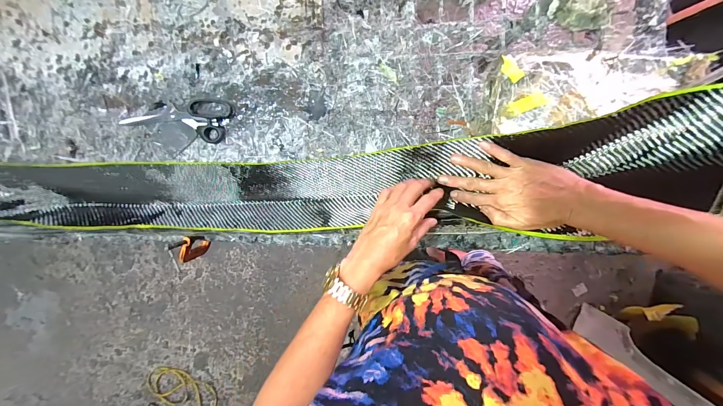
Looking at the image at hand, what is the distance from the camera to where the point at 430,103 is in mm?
575

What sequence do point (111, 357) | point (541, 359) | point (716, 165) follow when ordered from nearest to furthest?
point (541, 359) < point (716, 165) < point (111, 357)

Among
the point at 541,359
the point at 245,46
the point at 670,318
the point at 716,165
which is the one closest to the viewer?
the point at 541,359

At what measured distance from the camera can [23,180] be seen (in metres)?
0.558

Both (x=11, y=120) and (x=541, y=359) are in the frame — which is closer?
(x=541, y=359)

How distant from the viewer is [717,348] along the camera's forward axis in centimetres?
113.6

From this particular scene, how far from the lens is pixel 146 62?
61.4 centimetres

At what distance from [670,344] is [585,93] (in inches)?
60.01

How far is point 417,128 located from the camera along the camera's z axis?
576 millimetres

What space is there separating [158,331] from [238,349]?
0.433m

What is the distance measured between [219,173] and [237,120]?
12.4 cm

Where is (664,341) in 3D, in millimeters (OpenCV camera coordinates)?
(1299, 596, 1320)

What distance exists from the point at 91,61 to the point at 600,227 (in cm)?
91.5

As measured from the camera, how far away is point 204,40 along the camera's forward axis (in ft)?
1.953

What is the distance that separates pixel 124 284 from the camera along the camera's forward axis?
1.580 meters

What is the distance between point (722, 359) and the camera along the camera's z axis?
1128mm

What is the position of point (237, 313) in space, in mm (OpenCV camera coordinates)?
(-610, 548, 1517)

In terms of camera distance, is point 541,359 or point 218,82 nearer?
point 541,359

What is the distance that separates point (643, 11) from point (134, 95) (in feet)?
3.053

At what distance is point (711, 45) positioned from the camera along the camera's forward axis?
3.445 ft

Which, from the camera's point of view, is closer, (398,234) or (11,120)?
(398,234)

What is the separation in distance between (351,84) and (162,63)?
383 mm

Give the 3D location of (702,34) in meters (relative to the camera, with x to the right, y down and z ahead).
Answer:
(1.191, -0.590, 1.073)
